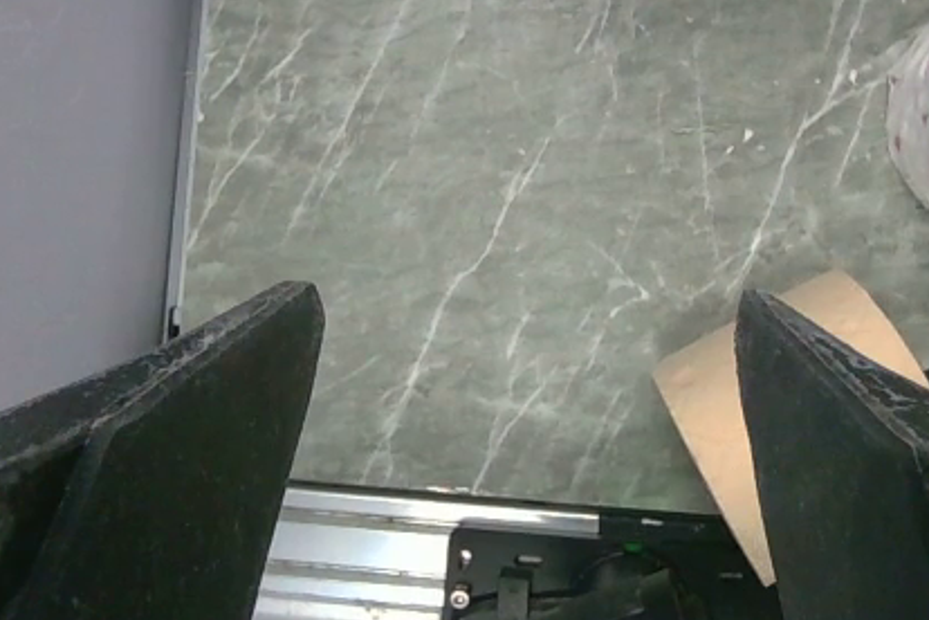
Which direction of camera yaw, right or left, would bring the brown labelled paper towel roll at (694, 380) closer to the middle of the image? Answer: right
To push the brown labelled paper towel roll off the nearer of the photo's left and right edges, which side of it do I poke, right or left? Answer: left
